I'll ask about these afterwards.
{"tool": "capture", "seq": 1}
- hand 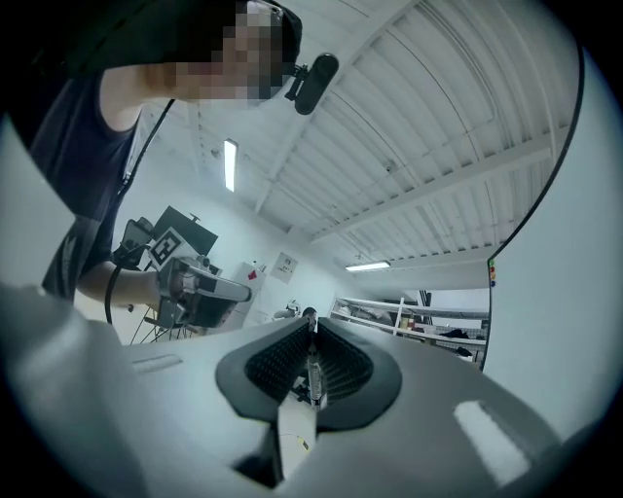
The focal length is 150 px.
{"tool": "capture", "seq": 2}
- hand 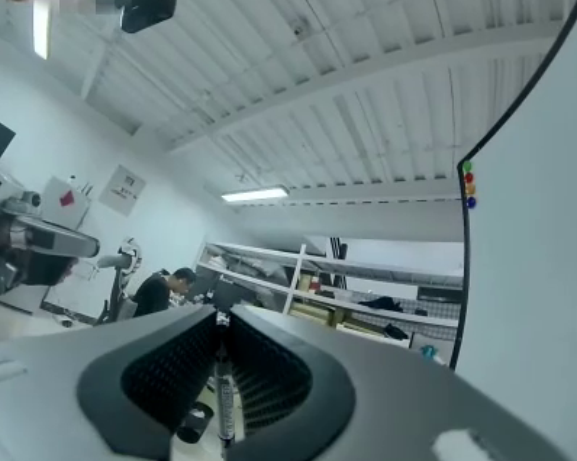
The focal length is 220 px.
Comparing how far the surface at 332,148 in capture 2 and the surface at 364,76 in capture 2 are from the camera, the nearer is the surface at 364,76 in capture 2.
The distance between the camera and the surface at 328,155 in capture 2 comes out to 2.37 metres.
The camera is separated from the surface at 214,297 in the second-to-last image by 0.19 metres.
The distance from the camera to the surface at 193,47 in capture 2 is 1.32 metres.
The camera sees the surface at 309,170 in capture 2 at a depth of 2.70 metres.
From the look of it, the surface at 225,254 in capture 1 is 2.67 metres from the camera.
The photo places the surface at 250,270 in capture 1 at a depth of 2.43 metres.
